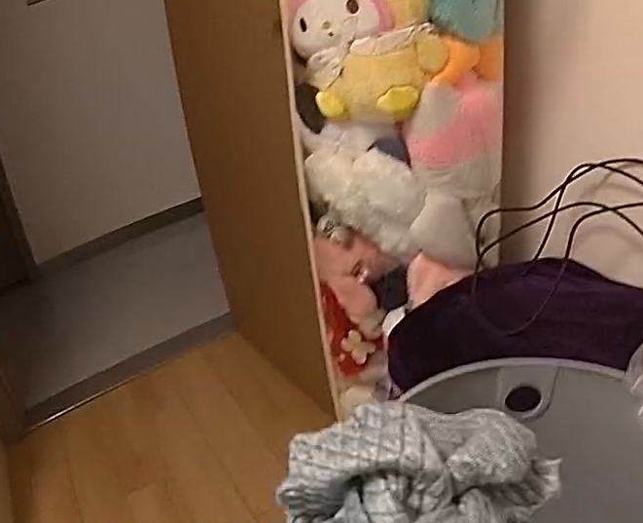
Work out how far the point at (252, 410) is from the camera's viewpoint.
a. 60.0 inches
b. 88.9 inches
a. 60.0 inches
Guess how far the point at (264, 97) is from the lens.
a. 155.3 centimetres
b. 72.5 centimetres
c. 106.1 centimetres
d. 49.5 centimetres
c. 106.1 centimetres
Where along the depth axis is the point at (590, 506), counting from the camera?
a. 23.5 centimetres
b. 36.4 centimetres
b. 36.4 centimetres
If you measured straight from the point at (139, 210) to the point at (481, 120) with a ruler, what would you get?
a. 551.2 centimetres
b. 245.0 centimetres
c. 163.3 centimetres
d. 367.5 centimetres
b. 245.0 centimetres
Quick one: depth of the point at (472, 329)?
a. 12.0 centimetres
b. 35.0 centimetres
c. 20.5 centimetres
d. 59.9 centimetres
d. 59.9 centimetres
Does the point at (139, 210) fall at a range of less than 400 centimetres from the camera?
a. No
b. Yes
b. Yes
